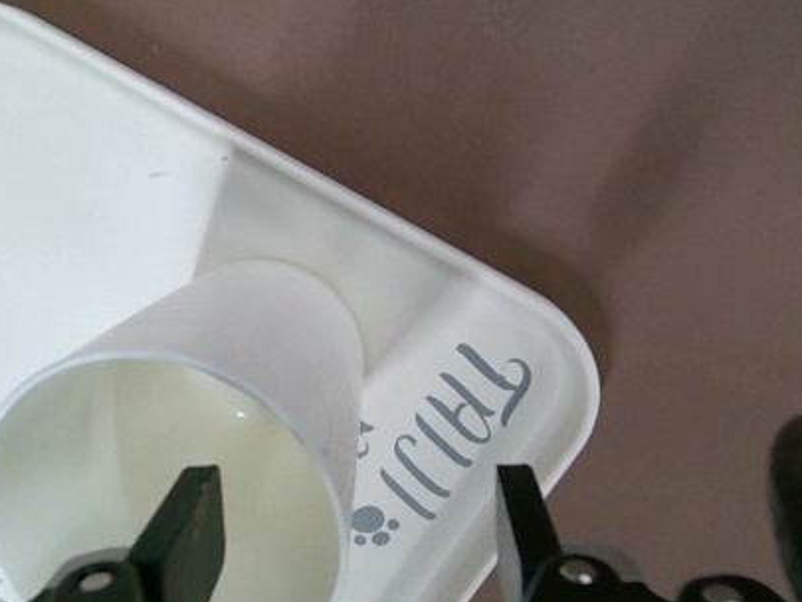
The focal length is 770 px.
Measured horizontally, which side edge of the photo is a shorter distance from the cup: left or right?
Answer:
left
Is the claim 'the cup is not on the right side of the photo' correct?
Answer:
yes
